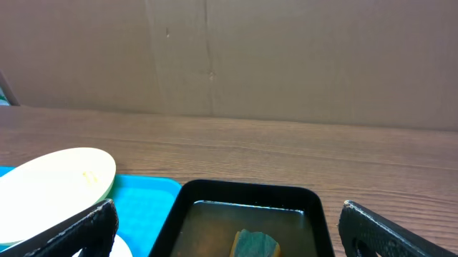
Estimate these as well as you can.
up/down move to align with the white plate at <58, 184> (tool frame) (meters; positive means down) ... 0.175
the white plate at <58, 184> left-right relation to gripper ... left
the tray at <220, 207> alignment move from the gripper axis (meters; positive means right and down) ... (-0.011, 0.175)
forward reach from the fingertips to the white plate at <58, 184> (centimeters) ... 23.5
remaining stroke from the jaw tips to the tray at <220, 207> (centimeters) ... 18.7
